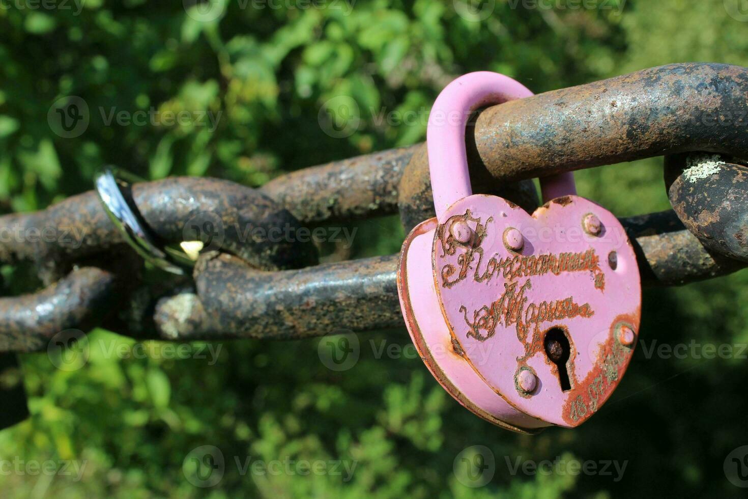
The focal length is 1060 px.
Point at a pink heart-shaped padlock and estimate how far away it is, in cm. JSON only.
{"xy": [515, 284], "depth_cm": 28.0}
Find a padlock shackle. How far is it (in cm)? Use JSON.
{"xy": [455, 137], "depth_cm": 28.7}
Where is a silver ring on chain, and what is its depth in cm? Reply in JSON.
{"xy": [136, 223], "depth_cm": 33.1}
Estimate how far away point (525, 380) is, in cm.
27.7
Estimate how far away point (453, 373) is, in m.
0.281
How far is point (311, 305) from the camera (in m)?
0.312
